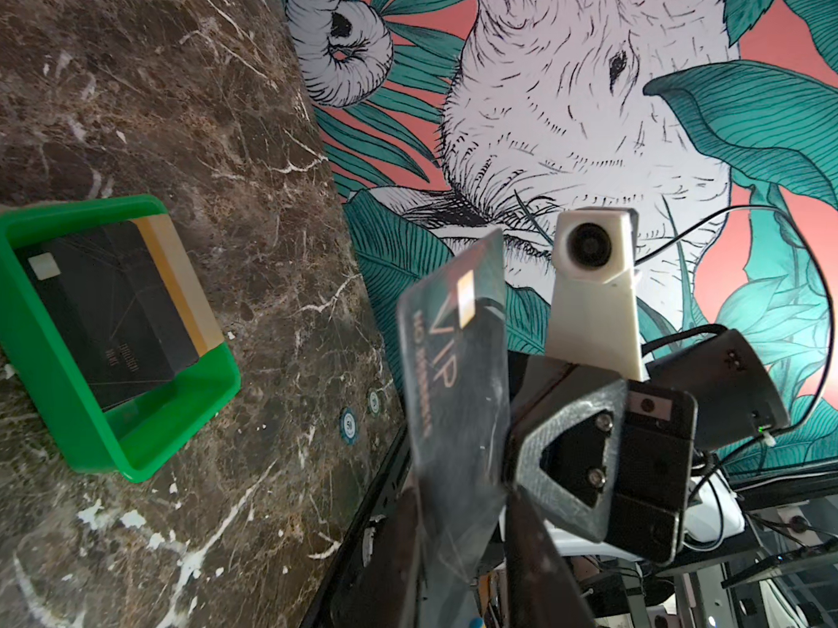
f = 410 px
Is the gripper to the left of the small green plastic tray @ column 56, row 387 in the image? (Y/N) N.
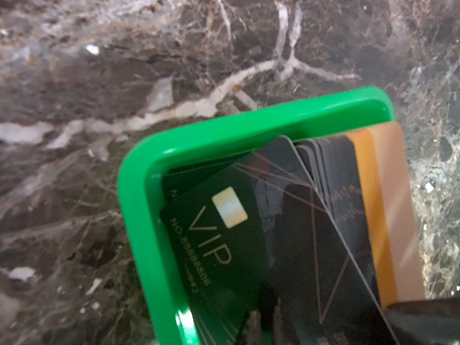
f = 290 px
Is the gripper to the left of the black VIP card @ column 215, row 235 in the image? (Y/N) N.
